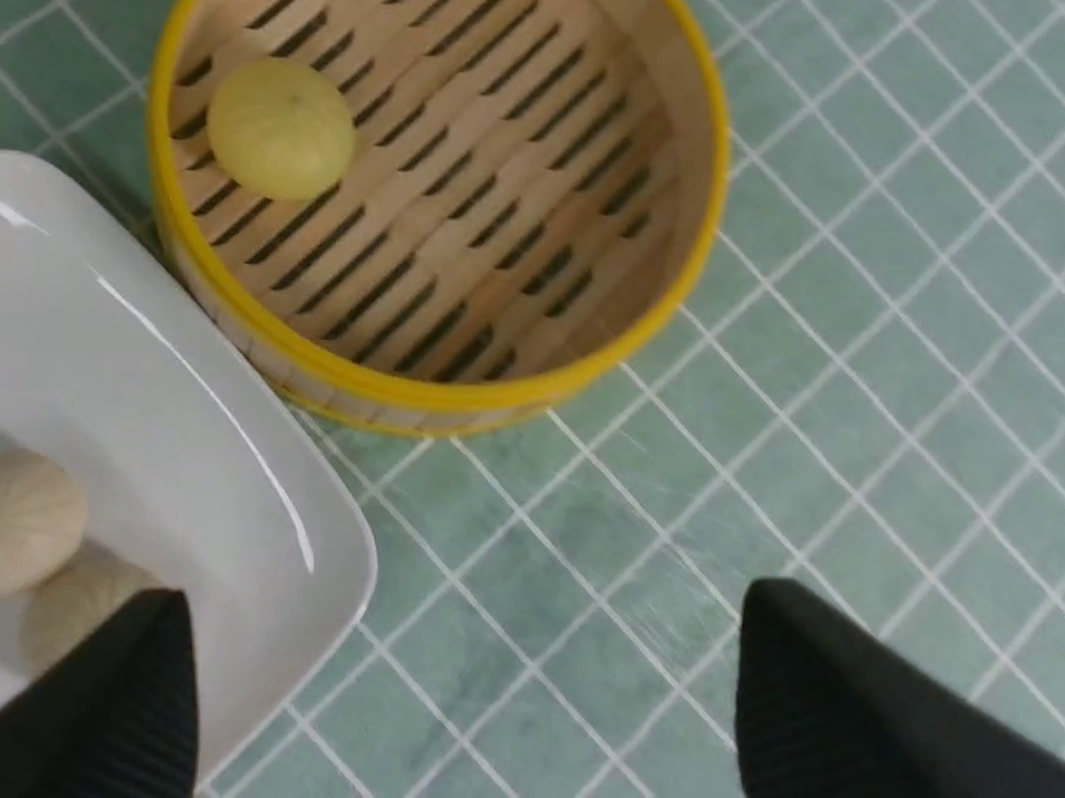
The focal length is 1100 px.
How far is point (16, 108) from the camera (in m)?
0.451
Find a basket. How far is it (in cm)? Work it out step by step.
Pixel: (434, 296)
Endpoints: (154, 179), (724, 179)
Apparent size = 724 - 154 = 570 px
Actual size: about 21.8 cm
Distance = focal length * actual size / apparent size = 1100 * 21.8 / 570 = 42.1 cm
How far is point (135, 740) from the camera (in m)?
0.098
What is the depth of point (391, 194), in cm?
44.7
